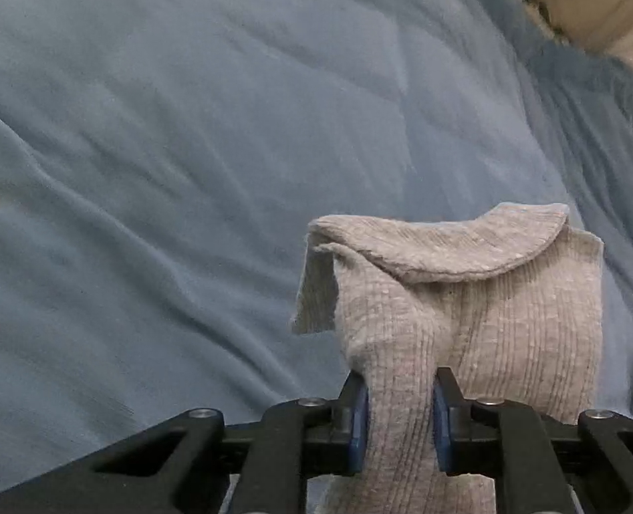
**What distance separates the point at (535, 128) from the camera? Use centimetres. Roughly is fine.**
102

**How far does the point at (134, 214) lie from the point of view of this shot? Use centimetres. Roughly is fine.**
32

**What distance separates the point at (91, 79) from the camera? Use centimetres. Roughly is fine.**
35

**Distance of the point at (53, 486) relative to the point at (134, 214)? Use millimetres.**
271

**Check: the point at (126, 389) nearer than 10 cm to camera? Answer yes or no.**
No

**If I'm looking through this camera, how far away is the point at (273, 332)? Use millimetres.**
319

